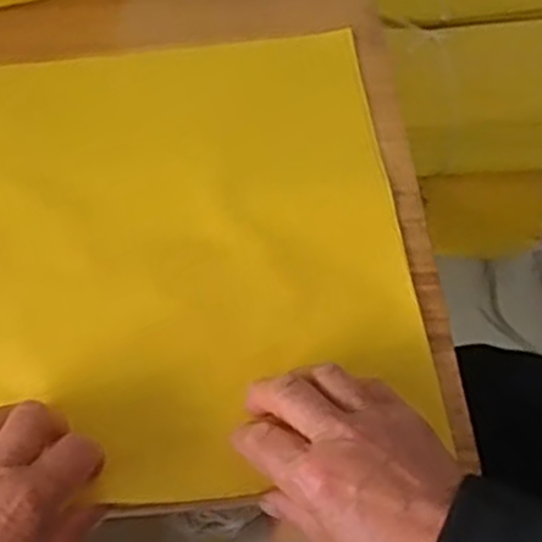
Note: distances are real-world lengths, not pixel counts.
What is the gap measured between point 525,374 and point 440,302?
8.2cm

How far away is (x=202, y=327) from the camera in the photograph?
1.489ft

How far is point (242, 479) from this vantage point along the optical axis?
16.20 inches

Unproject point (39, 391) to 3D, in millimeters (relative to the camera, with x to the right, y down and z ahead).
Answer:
(-129, 67, 428)

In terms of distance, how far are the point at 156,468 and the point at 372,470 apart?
12.4 cm

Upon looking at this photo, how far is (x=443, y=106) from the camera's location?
0.831m

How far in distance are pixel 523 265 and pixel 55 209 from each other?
69.0 cm

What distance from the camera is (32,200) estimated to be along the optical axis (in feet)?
1.534

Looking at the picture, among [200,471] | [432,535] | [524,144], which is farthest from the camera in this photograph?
[524,144]

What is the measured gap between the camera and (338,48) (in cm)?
53.1

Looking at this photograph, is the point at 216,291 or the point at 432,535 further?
the point at 216,291

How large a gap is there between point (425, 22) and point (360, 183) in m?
0.427

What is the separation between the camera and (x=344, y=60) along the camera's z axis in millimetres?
529

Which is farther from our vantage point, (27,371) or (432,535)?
(27,371)

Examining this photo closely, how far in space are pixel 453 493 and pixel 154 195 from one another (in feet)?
0.797

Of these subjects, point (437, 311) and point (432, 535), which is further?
point (437, 311)

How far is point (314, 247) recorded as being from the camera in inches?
18.71

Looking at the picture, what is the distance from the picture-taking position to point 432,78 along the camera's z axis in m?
0.825

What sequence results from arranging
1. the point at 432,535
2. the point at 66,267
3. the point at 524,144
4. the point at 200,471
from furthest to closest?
the point at 524,144, the point at 66,267, the point at 200,471, the point at 432,535

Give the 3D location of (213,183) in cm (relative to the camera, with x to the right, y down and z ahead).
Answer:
(-3.6, -5.3, 48.3)

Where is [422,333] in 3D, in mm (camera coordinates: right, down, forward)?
(84, 36, 452)

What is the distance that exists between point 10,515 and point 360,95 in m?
0.336

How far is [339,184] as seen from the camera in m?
0.492
